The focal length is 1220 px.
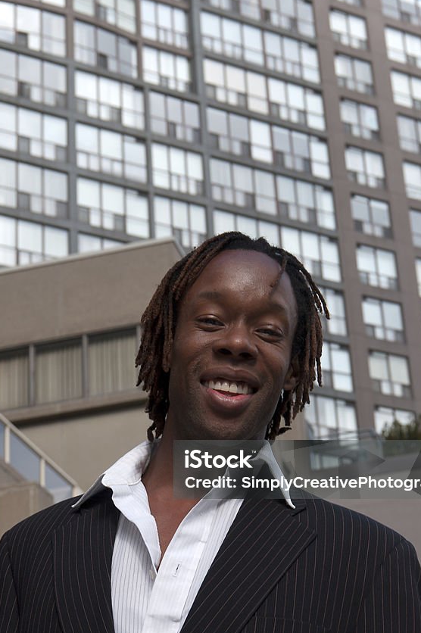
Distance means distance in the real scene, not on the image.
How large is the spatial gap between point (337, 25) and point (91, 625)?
61921mm

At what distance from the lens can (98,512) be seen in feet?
9.99

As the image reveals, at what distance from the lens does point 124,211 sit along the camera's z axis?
1977 inches

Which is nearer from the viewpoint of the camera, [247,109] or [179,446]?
[179,446]

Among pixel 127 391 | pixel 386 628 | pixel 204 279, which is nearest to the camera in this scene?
pixel 386 628

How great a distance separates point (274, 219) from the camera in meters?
54.3

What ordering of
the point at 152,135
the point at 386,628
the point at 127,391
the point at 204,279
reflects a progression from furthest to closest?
the point at 152,135 → the point at 127,391 → the point at 204,279 → the point at 386,628

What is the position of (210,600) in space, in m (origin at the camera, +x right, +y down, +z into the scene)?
(0.00, 0.61, 2.63)

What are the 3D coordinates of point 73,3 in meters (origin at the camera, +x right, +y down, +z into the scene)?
(-5.84, -13.30, 52.16)

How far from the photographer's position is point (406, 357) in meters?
55.4

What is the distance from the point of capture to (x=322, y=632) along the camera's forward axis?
104 inches

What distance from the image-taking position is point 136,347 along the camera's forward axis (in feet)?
82.7

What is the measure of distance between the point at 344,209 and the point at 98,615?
5483 cm

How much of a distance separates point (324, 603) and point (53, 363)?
77.7ft

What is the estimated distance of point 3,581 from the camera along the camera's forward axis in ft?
9.63

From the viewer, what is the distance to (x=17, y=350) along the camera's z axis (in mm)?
26348

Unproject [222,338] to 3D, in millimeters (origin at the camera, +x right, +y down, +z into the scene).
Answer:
(30, 57, 3087)

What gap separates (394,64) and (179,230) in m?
18.7

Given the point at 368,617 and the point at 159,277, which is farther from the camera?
the point at 159,277

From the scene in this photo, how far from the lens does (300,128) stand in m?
57.8

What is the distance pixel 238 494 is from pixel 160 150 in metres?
50.4

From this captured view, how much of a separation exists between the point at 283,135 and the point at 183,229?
29.0ft
